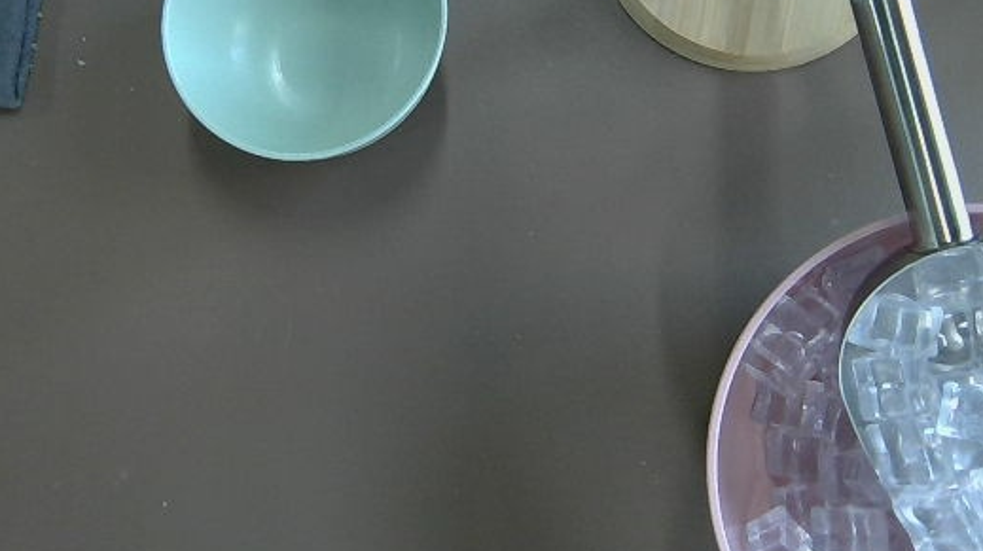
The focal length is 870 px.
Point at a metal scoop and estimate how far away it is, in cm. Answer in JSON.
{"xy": [951, 264], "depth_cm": 32.1}
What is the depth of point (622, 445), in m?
0.417
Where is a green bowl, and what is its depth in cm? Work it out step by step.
Position in the image: (307, 4)
Endpoints: (163, 20), (446, 20)
Size in the image = 446 - 163 = 283 px
Physical size ≈ 13.4 cm
Depth = focal length × physical size / size in the image = 870 × 13.4 / 283 = 41.2 cm
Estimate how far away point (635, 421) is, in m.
0.418
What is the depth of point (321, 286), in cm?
44.3
